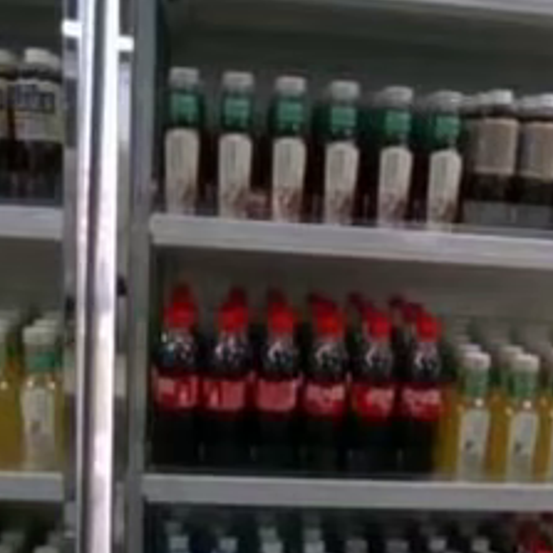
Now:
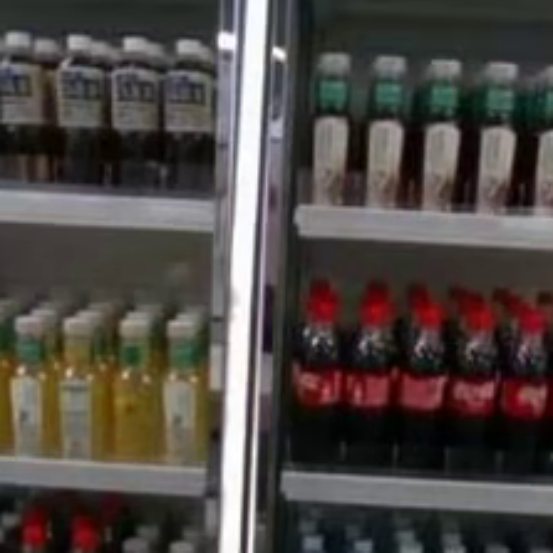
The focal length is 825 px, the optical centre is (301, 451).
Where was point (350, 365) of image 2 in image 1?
[207, 370]
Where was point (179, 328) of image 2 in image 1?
[36, 334]
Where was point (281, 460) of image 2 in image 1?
[141, 462]
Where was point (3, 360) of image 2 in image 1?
out of view
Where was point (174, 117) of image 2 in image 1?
[24, 125]
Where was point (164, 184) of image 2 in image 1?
[15, 192]
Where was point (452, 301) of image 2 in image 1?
[310, 306]
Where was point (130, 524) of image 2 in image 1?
out of view
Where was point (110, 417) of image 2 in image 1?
out of view
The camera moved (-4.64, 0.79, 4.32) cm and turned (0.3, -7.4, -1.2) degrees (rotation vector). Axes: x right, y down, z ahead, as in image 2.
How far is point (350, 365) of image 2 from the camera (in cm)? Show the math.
In image 1: (207, 370)
Lens distortion: small
With the camera's turn undone = (207, 370) rotated by (-0.3, 7.4, 1.2) degrees = (316, 374)
Parallax in x = 316 − 350 = -34 px
Pixels from centre = 316 − 301 = 15 px
Depth = (focal length × move right − pixels from centre × move ahead) / parallax = (825 × (-4.64) − 15 × 4.32) / (-34) = (-3828 − 64.8) / (-34) = -3892.8 / (-34) = 114.5 cm
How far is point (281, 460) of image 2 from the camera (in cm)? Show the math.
In image 1: (141, 462)
Lens distortion: small
With the camera's turn undone = (141, 462) rotated by (-0.3, 7.4, 1.2) degrees = (249, 464)
Parallax in x = 249 − 281 = -32 px
Pixels from centre = 249 − 301 = -52 px
Depth = (focal length × move right − pixels from centre × move ahead) / parallax = (825 × (-4.64) − (-52) × 4.32) / (-32) = (-3828 − (-224.64)) / (-32) = -3603.36 / (-32) = 112.6 cm
